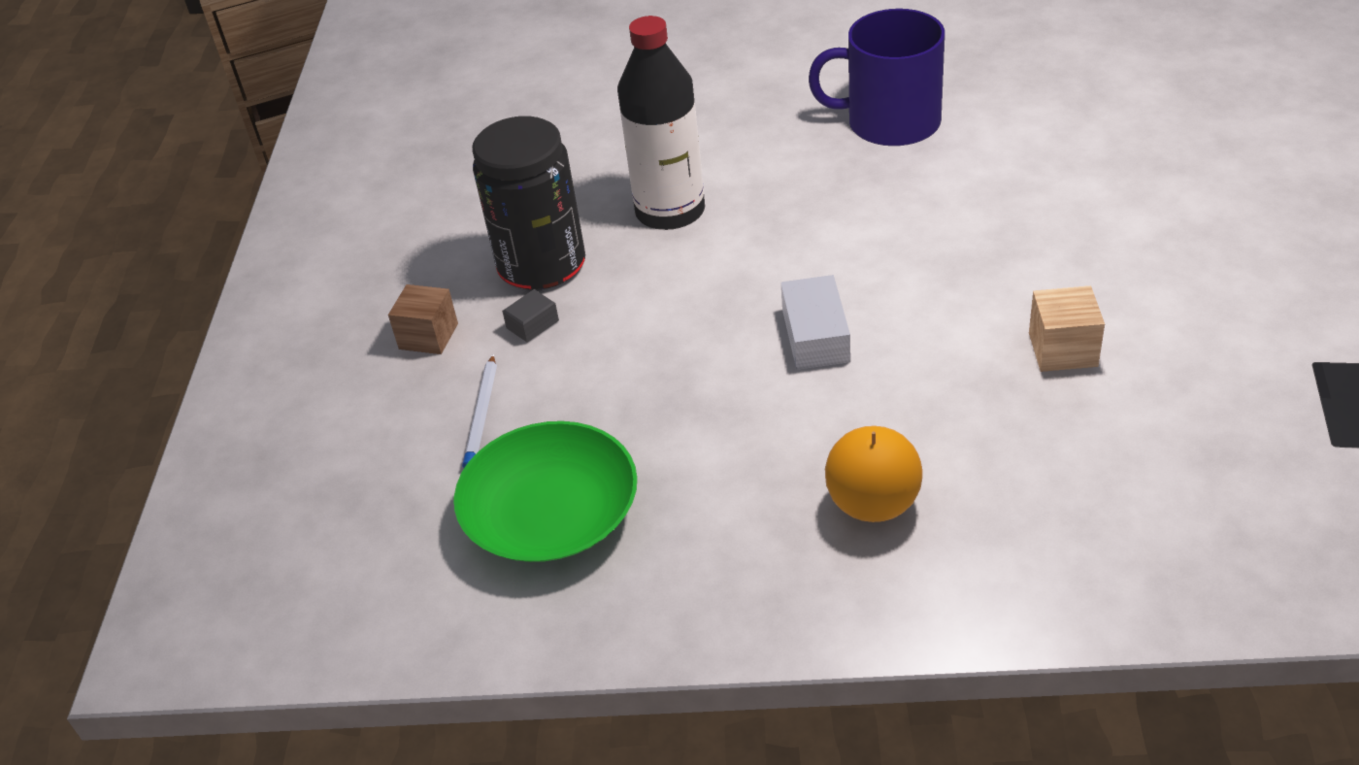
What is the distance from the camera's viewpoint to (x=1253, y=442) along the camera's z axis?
1.012m

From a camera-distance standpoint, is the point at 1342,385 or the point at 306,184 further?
the point at 306,184

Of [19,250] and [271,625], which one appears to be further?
[19,250]

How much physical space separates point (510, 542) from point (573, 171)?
44.7 centimetres

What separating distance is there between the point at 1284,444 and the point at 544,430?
1.744 feet

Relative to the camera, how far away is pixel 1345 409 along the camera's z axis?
1.025m

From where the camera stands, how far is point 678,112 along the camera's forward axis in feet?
3.838

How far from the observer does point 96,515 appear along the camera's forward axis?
2.332 m

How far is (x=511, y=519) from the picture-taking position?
1.019 meters

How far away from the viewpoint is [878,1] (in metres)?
1.491

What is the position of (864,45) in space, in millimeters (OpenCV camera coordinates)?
(171, -312, 1314)

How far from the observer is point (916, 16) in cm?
129.7

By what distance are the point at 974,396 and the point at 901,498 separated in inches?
5.88

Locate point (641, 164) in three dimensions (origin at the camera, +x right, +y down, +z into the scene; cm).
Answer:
(-3.3, -18.5, 120.6)

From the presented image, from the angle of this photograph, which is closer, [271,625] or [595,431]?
[271,625]

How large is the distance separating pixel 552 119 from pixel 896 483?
60.7cm

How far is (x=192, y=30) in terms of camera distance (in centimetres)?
346.1
